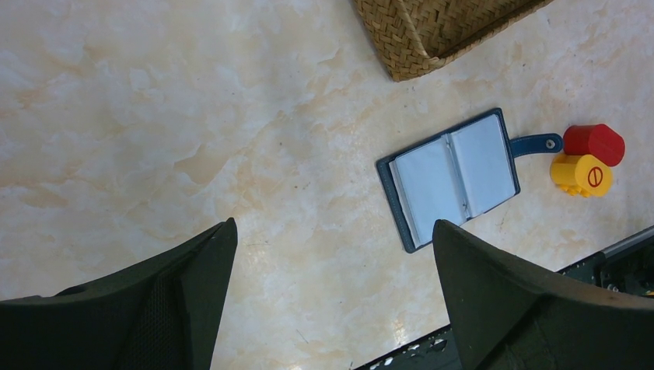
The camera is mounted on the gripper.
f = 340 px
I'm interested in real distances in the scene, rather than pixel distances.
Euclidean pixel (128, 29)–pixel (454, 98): 29.9 centimetres
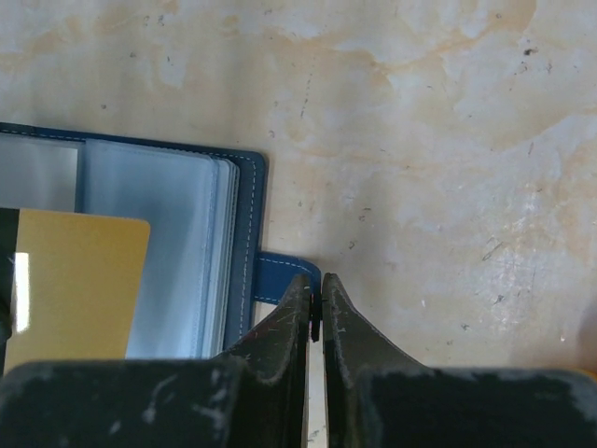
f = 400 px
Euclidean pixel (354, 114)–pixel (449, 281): 7.5 centimetres
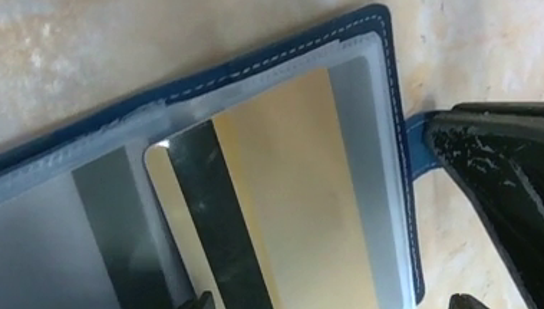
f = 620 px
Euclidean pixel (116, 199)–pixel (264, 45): 5.6 centimetres
